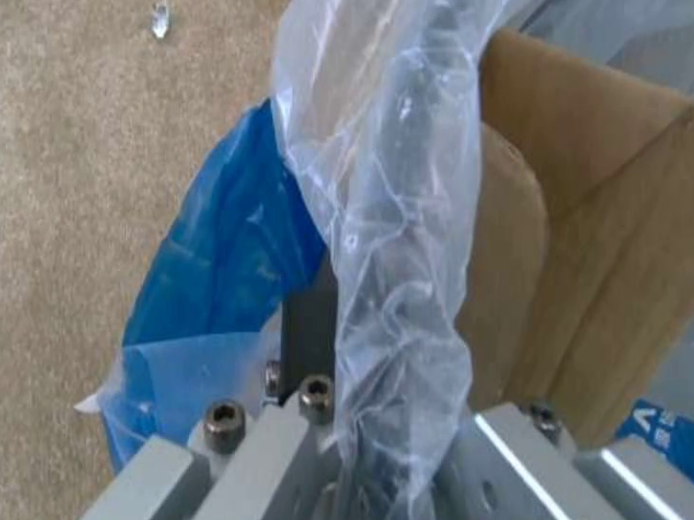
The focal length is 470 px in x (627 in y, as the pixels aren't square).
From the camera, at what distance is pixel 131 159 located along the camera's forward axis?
1.477 feet

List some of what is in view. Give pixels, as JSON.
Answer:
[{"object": "clear liner", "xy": [394, 222]}]

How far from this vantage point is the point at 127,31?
500 millimetres

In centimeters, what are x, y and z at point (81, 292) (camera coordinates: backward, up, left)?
(-39.7, -2.2, 23.9)

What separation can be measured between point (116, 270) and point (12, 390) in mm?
112

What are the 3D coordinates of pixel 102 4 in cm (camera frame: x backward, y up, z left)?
(-50.5, 21.7, 27.5)

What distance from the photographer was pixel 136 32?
0.50 meters

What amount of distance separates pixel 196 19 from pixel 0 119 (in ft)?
0.72

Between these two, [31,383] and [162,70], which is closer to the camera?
[31,383]

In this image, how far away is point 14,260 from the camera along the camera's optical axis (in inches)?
15.42

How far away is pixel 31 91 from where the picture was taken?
45.1 centimetres

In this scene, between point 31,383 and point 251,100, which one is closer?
point 31,383

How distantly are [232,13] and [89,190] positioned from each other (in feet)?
0.75

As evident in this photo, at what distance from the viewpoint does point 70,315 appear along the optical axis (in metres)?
0.39

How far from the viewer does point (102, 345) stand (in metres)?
0.39

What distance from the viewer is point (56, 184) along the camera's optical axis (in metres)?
0.42

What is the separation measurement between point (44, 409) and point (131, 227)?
0.14 m
